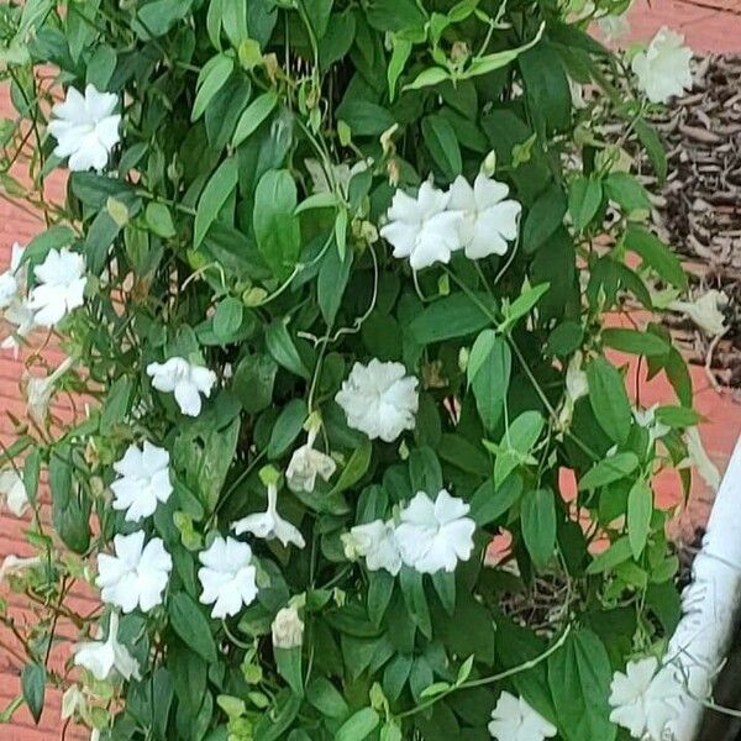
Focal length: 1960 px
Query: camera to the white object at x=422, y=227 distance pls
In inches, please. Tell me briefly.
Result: 40.6 inches.
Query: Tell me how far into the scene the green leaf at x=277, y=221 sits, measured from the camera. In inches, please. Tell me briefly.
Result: Looks like 41.1 inches.
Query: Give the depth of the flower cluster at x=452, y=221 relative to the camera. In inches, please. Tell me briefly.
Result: I'd say 40.5 inches.
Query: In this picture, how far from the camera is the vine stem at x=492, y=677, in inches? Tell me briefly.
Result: Roughly 44.9 inches from the viewpoint.
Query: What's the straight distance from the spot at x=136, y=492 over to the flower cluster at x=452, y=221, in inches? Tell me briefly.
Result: roughly 9.6 inches
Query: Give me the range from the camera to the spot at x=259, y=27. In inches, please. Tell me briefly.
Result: Looks like 41.2 inches.
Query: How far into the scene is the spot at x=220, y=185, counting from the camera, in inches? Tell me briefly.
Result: Roughly 42.1 inches.
